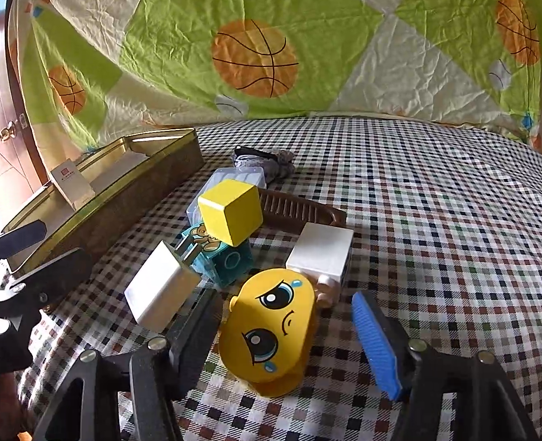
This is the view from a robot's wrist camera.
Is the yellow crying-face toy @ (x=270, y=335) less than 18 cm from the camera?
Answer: yes
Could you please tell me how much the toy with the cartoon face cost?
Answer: I'm sorry, but the price of that toy can't be told from the photo.
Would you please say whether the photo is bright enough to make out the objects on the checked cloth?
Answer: Yes, the scene is lit well enough to make out the objects on the cloth.
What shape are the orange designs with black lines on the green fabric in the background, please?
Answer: They are round, like basketballs.
